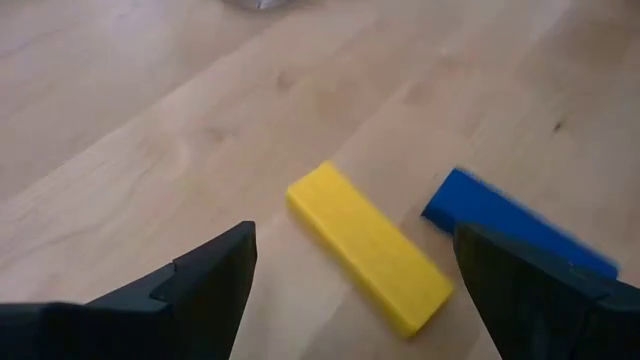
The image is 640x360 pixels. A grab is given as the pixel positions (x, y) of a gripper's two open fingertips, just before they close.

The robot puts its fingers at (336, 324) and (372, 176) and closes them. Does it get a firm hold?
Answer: Yes

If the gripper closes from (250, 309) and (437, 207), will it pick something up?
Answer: No

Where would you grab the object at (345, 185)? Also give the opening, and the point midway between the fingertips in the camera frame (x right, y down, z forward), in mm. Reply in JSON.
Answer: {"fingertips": [[317, 283], [399, 212]], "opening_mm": 48, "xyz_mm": [16, 26, 134]}

